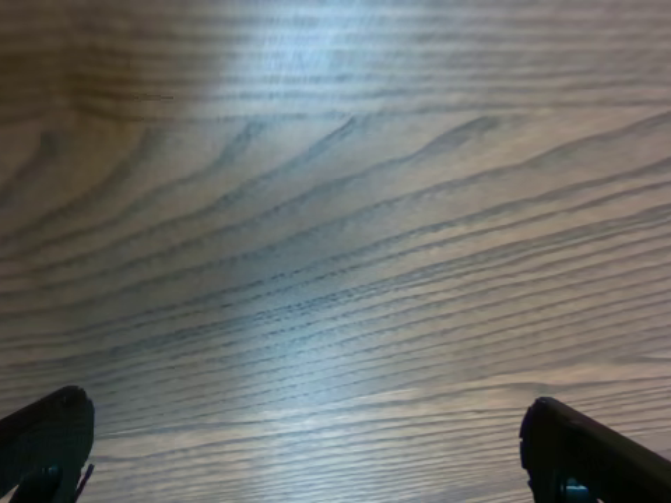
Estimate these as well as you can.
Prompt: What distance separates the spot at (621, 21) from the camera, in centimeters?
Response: 16.3 cm

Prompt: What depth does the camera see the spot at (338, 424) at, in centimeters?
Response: 20.4 cm

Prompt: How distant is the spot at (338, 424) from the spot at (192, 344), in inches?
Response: 3.1 in

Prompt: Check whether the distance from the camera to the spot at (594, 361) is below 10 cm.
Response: no

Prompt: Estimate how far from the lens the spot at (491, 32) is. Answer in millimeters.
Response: 153 mm

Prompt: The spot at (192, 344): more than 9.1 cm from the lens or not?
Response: yes

